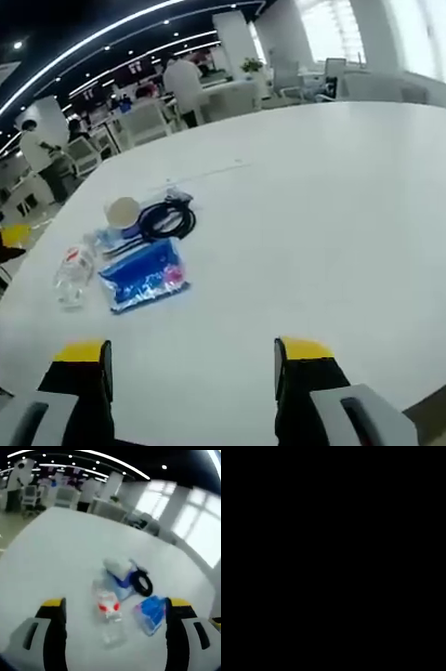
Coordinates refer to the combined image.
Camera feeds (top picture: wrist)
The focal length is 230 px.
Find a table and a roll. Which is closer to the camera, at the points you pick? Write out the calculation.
Table: at (360, 206), depth ≈ 31.1 cm
Roll: at (125, 215), depth ≈ 45.8 cm
Compare the depths: 31.1 < 45.8
Closer to the camera: table
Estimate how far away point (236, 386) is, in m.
0.20
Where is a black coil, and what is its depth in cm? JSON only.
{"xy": [168, 219], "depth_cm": 45.7}
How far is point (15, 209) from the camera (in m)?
4.22
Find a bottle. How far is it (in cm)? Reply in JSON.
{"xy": [72, 273], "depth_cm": 38.6}
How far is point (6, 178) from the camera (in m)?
4.02
